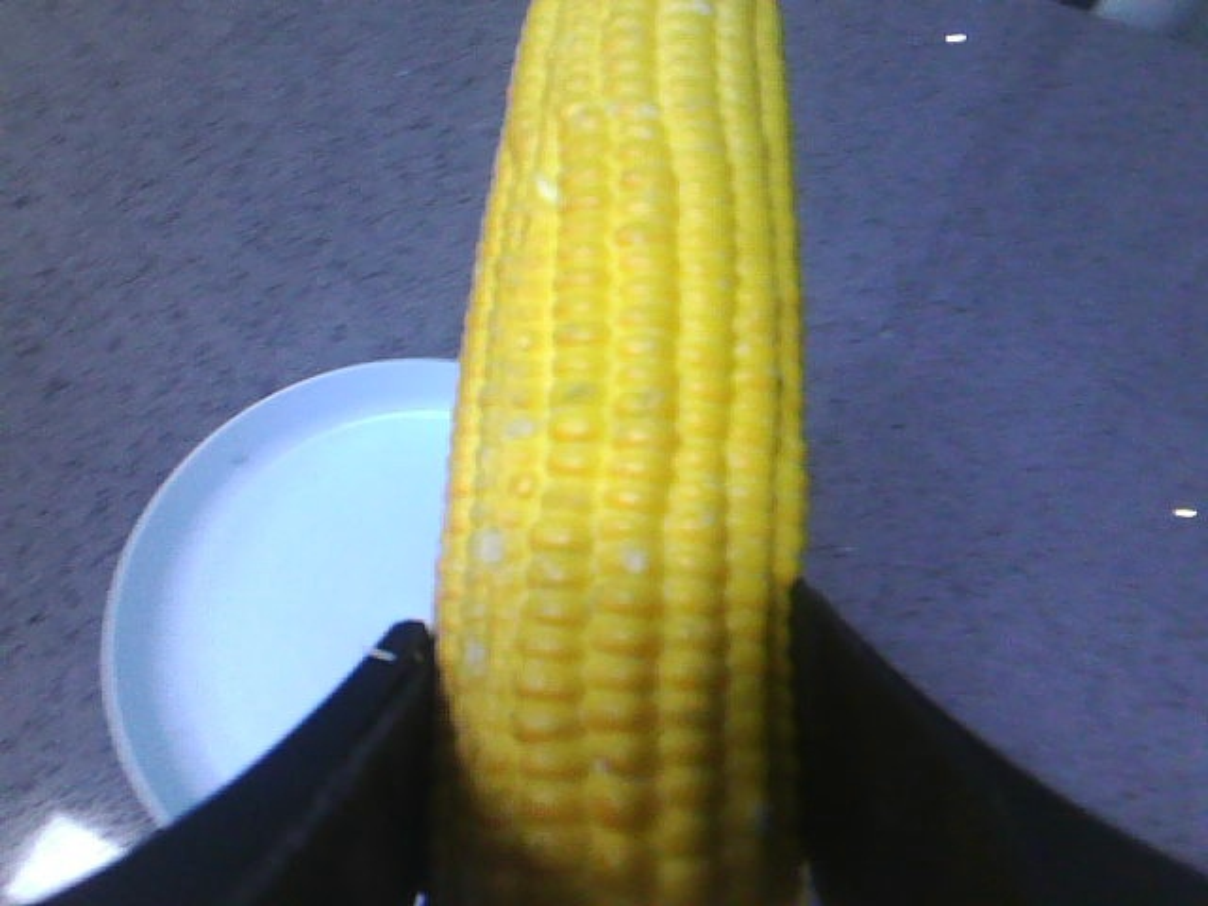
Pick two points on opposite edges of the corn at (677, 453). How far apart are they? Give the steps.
Actual size ≈ 4.2 cm
Endpoints: (453, 450), (802, 455)
Size in pixels = √((802 − 453)² + (455 − 450)²) = 349 px
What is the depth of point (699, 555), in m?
0.099
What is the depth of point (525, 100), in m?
0.125
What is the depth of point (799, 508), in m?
0.112
